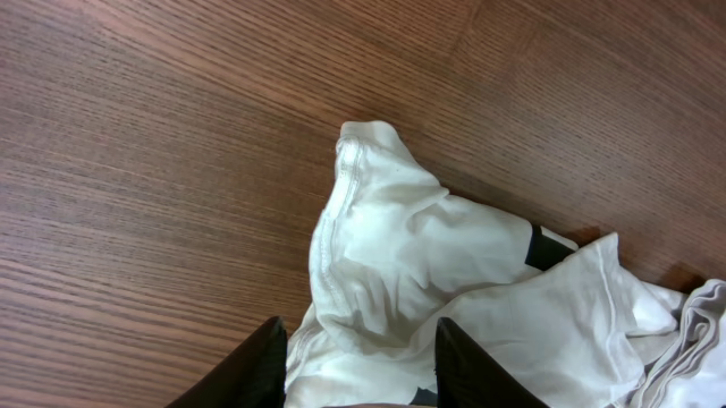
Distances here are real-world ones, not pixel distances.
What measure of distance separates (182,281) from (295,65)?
135 mm

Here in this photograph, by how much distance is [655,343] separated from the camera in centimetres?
28.8

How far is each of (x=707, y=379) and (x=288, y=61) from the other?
409 millimetres

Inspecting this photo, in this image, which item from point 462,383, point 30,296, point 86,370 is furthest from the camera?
point 86,370

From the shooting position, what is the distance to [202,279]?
21.0 cm

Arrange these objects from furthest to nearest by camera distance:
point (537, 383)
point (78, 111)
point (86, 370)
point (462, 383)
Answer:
1. point (537, 383)
2. point (86, 370)
3. point (78, 111)
4. point (462, 383)

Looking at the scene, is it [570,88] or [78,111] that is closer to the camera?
[78,111]

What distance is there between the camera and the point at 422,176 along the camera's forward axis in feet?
0.66

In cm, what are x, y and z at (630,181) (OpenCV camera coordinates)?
(18.5, -1.6, 25.4)

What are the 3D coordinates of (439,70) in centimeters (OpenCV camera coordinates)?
(4.1, -7.2, 19.8)

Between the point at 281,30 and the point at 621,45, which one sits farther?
the point at 621,45

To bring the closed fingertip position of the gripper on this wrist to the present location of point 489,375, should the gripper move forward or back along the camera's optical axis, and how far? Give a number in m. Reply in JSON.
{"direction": "back", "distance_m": 0.031}

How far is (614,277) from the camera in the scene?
0.859ft

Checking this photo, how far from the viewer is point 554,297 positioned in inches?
9.54

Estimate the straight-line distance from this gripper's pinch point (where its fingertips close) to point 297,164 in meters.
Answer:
0.12

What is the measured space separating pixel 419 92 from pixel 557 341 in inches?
7.55

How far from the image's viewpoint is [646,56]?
222 mm

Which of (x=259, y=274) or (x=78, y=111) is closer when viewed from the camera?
(x=78, y=111)

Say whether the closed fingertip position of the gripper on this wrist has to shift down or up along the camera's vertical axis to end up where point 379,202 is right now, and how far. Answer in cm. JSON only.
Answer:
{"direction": "up", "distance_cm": 3.5}

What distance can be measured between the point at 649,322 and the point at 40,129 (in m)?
0.41

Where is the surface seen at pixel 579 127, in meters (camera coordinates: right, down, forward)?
(0.135, -0.049, 0.229)

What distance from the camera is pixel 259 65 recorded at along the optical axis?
178mm

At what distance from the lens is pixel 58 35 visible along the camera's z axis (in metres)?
0.16

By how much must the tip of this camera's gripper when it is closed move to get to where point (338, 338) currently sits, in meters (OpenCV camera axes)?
(-0.013, 0.040, 0.110)

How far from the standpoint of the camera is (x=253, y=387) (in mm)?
68

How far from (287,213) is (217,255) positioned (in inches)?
1.82

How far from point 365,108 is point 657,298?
27.2 centimetres
